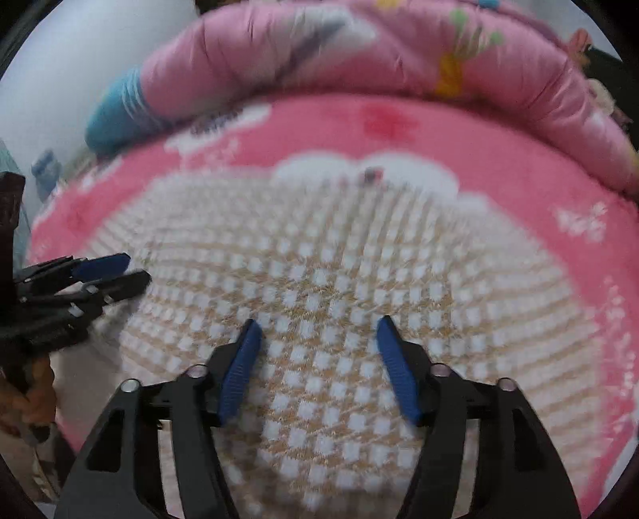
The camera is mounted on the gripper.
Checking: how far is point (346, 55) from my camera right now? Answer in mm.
312 mm
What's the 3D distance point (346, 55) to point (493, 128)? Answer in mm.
279 mm
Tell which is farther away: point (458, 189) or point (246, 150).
Point (246, 150)
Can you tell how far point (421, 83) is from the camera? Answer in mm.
312 mm
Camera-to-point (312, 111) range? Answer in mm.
346 mm
